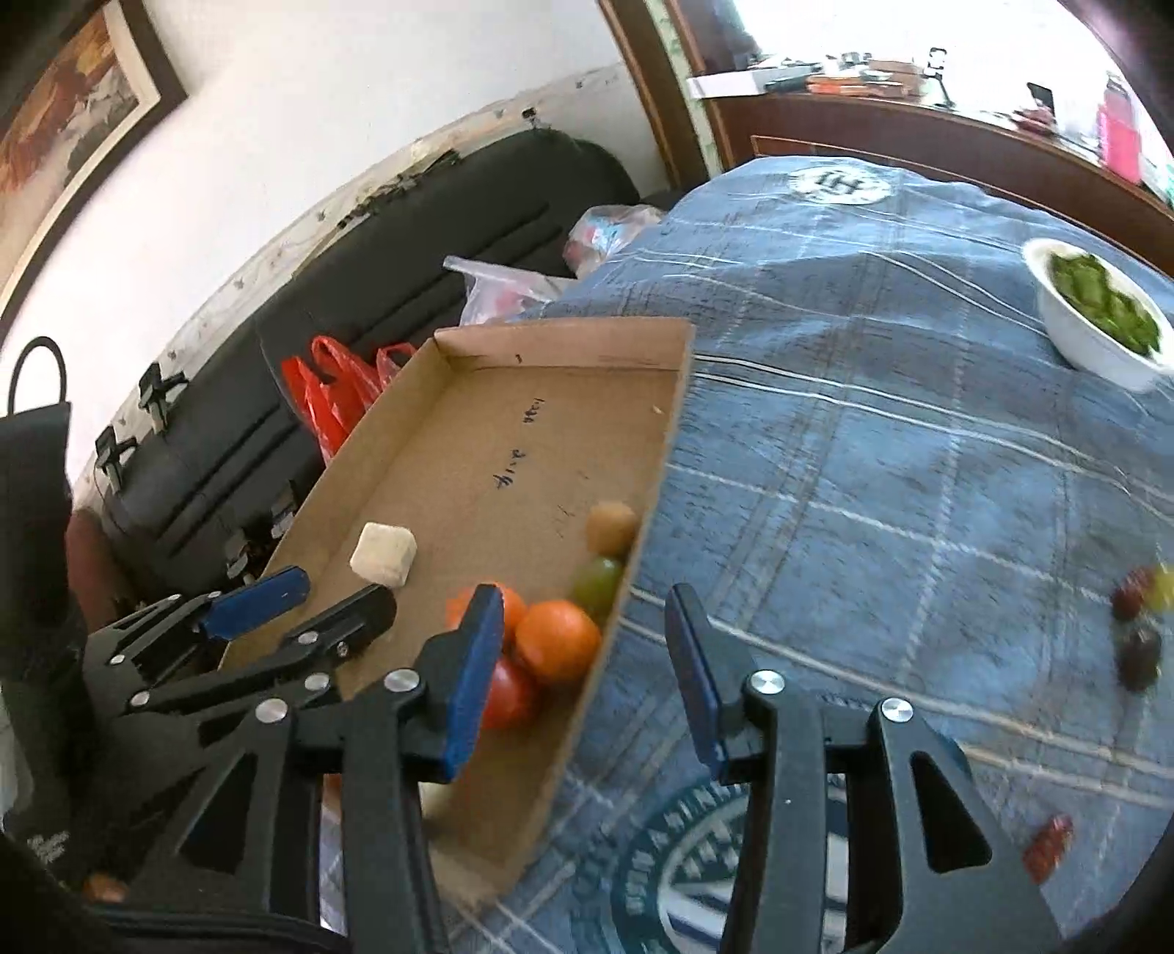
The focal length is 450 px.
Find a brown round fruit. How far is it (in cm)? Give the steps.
Location: (613, 525)
Edges: (606, 556), (617, 501)
Span in the image = sqrt((617 - 606)^2 + (556 - 501)^2) = 56 px
Physical span: about 2.4 cm
Distance = focal length * physical span / span in the image = 450 * 2.4 / 56 = 19.3 cm
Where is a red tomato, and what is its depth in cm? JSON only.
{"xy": [515, 697], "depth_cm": 15.3}
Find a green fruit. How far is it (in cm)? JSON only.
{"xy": [596, 584], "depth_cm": 18.2}
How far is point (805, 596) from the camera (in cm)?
16.4
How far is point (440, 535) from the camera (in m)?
0.242
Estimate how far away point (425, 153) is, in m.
0.944
